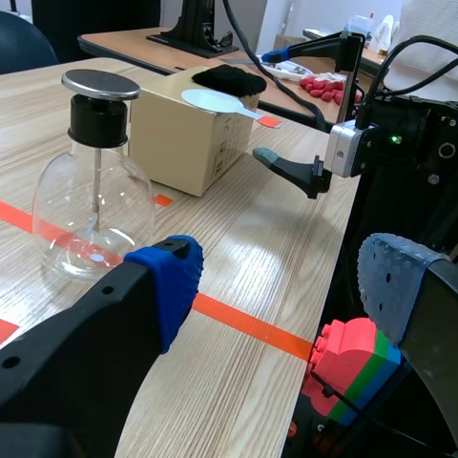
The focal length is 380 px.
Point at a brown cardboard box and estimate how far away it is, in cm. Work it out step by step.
Position in the image: (183, 145)
Opposite edges: (145, 86), (223, 172)
Span in pixels = √((223 − 145)² + (172 − 86)²) = 116 px
Physical span ≈ 13.8 cm
Depth = focal length × physical span / span in pixels = 380 × 13.8 / 116 = 45.2 cm
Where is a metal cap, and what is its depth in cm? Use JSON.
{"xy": [92, 83], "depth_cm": 24.0}
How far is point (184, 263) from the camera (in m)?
0.119
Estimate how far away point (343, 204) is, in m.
0.520
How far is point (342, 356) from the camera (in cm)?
26.7
